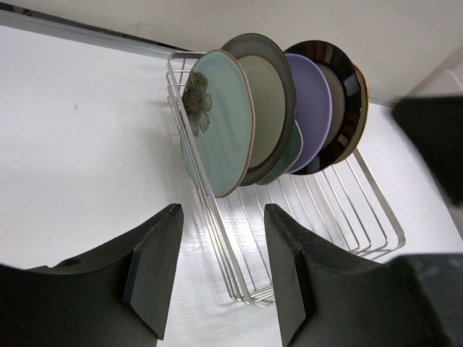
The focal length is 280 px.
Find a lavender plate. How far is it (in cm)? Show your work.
Location: (314, 106)
Endpoints: (308, 58), (309, 162)
Span in the image = √((309 - 308)² + (162 - 58)²) = 104 px
Real span ≈ 15.5 cm
Distance = focal length · real span / span in the image = 280 · 15.5 / 104 = 41.7 cm
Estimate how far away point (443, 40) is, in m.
0.707
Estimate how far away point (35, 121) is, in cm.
42.3
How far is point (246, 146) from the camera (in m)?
0.336
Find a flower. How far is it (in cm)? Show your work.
Location: (197, 100)
Endpoints: (191, 72), (204, 132)
Span in the image = √((204 - 191)² + (132 - 72)²) = 61 px
Real span ≈ 9.6 cm
Distance = focal length · real span / span in the image = 280 · 9.6 / 61 = 44.1 cm
